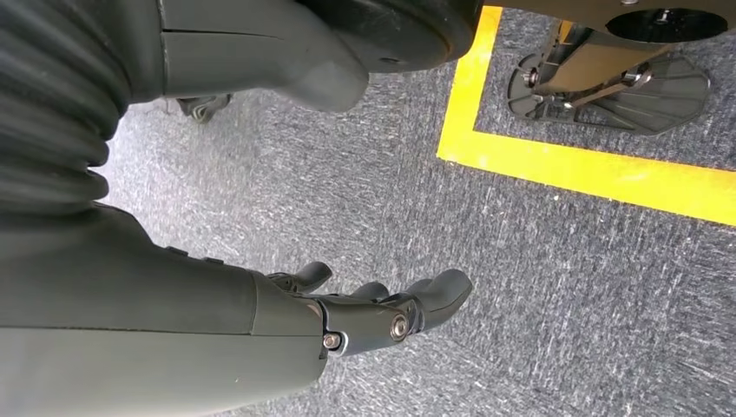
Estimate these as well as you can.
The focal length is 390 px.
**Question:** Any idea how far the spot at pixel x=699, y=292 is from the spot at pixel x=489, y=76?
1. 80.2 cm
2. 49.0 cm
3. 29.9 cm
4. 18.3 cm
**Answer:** 3.

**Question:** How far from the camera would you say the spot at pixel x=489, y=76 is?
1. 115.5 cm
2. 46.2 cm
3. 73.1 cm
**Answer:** 2.

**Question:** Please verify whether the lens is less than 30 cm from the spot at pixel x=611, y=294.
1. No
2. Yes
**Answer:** 1.

